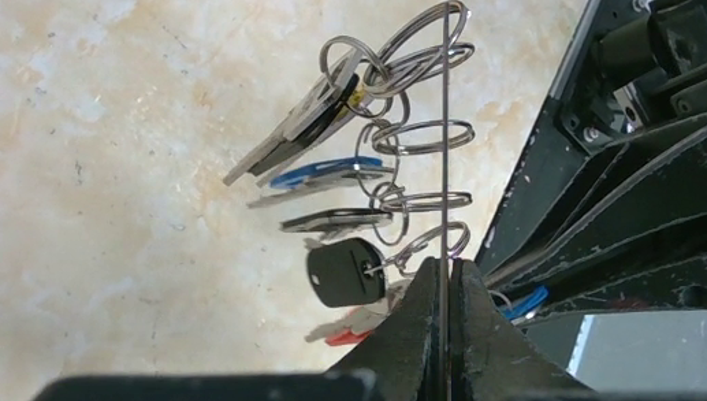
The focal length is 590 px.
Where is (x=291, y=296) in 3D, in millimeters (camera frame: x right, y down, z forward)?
(-33, 54, 346)

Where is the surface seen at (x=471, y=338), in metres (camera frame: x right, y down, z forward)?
(0.019, 0.022, 0.092)

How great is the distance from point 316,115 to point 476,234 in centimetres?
32.1

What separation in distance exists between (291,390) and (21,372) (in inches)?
11.38

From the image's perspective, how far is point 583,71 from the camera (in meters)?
0.493

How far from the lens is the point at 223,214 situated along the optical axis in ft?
1.095

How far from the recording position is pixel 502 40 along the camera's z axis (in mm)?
462

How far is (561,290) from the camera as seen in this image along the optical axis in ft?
0.582

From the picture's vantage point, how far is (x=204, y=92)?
338 mm

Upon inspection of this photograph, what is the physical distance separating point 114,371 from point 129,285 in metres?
0.040

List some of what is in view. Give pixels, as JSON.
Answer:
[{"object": "band", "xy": [446, 143]}]

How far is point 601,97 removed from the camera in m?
0.490

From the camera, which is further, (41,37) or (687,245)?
(41,37)

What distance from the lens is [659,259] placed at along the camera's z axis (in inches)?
6.08

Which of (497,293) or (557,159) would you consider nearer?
(497,293)

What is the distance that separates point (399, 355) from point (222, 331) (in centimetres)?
25.4

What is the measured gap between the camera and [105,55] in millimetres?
315

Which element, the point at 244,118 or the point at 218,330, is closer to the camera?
the point at 218,330
